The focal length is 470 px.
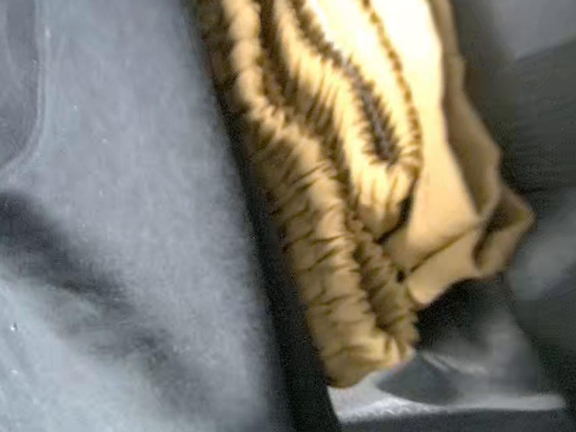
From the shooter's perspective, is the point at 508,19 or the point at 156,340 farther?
the point at 156,340

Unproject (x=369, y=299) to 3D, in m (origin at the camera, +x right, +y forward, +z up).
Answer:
(0.019, 0.108, -0.018)

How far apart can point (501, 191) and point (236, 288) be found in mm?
58

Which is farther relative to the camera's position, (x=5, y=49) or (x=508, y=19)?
(x=5, y=49)

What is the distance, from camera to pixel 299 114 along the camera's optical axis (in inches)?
4.41

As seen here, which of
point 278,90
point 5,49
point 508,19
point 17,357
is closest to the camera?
point 508,19

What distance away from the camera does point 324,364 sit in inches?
4.31

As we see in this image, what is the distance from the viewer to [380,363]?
108 mm

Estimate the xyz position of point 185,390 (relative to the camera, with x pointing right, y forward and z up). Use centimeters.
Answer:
(-2.6, 11.5, -4.1)

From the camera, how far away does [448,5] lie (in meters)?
0.098

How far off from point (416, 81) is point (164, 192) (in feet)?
0.195

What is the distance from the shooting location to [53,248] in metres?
0.133

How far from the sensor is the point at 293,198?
10.9cm

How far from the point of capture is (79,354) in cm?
12.7

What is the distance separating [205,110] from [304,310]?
0.153 feet

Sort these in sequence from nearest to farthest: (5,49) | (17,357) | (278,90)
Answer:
(278,90) → (5,49) → (17,357)

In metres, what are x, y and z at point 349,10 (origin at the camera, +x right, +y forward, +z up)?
(0.013, 0.108, 0.041)

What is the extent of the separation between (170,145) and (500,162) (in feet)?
0.227

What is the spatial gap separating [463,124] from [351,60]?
0.029m

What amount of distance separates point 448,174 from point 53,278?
106 millimetres

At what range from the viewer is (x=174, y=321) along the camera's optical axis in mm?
115

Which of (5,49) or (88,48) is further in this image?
(5,49)

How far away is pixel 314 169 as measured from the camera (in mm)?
108
